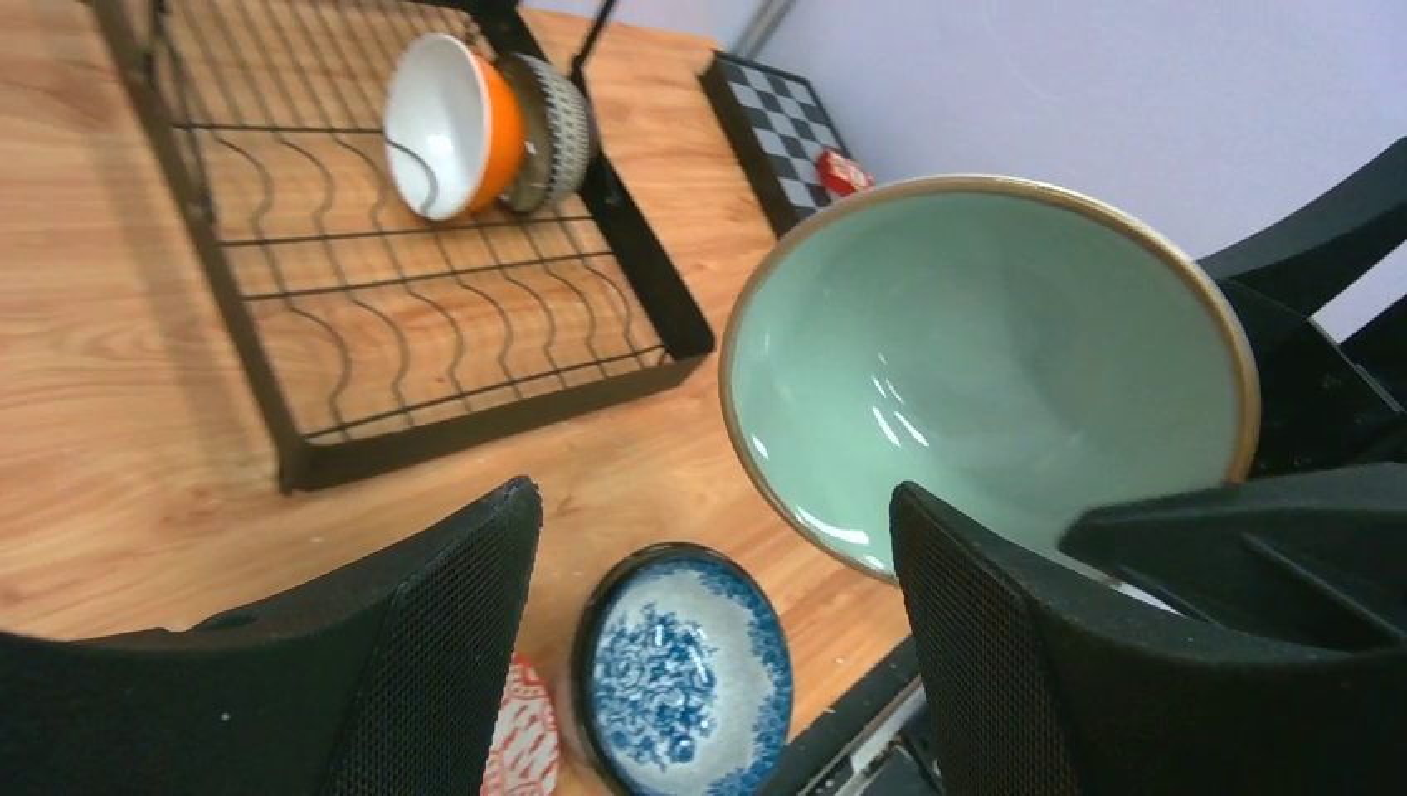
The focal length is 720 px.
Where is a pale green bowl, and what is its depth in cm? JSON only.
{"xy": [984, 344], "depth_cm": 17.2}
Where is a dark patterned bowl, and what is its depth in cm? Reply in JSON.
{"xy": [676, 695], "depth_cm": 38.1}
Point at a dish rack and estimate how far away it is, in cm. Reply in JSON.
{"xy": [442, 335], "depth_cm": 47.8}
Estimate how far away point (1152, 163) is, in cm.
67.3
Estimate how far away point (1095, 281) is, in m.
0.146
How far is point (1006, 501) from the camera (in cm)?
18.4
